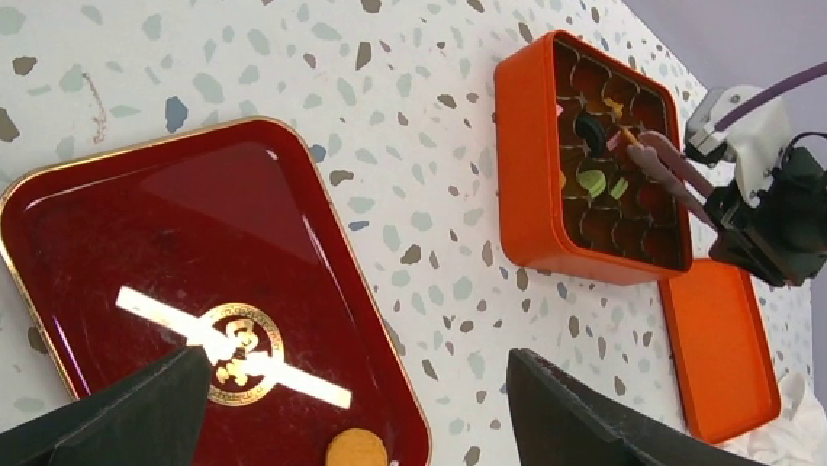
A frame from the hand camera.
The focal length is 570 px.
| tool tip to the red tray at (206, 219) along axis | 15.0 cm |
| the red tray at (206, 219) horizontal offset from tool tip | 9.2 cm to the left |
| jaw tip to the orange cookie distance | 20.4 cm |
